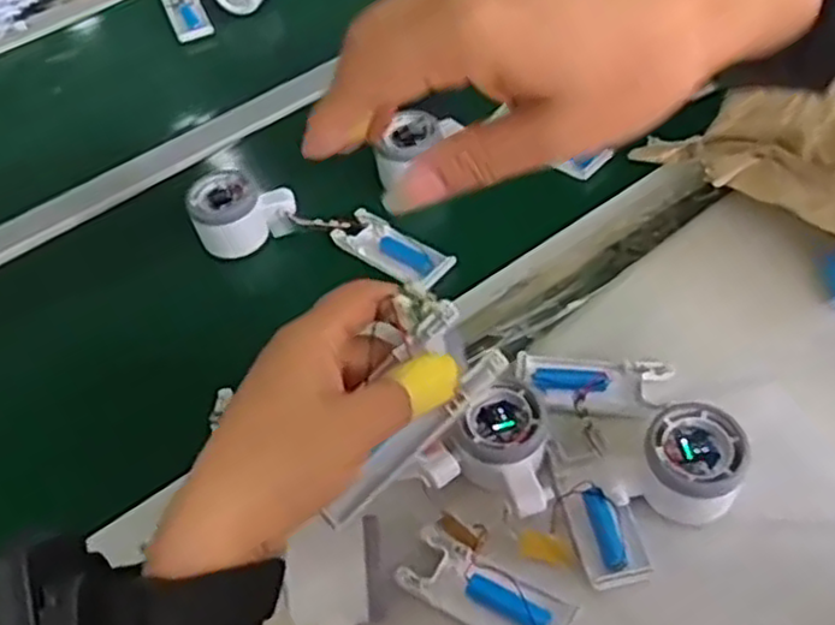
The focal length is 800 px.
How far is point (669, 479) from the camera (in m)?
0.452
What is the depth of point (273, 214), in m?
0.640
